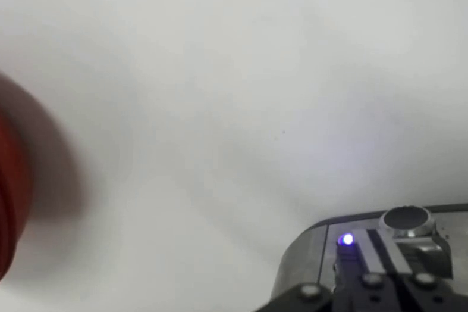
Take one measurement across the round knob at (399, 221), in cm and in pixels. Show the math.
Actual size ≈ 2.3 cm
Edges: (379, 221), (434, 221)
Size in pixels = 434 - 379 = 55 px
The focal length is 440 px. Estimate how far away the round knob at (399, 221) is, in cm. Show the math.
Depth = focal length × actual size / size in pixels = 440 × 2.3 / 55 = 18.4 cm
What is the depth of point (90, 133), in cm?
26.4
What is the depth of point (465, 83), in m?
0.20
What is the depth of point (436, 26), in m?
0.20
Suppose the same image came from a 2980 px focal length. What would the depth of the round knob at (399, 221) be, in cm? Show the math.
Depth = focal length × actual size / size in pixels = 2980 × 2.3 / 55 = 124.6 cm
